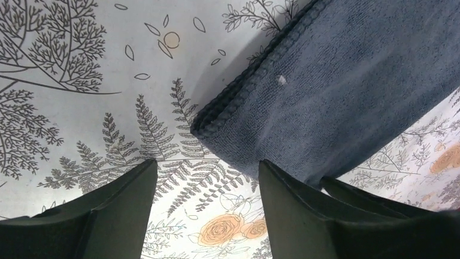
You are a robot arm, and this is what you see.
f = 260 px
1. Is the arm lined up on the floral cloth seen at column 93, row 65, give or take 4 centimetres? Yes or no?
no
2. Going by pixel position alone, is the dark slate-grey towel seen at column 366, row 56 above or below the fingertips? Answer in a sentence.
The dark slate-grey towel seen at column 366, row 56 appears above the fingertips in the picture.
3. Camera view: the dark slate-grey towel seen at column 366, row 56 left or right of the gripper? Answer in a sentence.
Compared with the jaws, the dark slate-grey towel is off to the right.
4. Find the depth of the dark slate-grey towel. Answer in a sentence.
The camera is separated from the dark slate-grey towel by 15.1 centimetres.
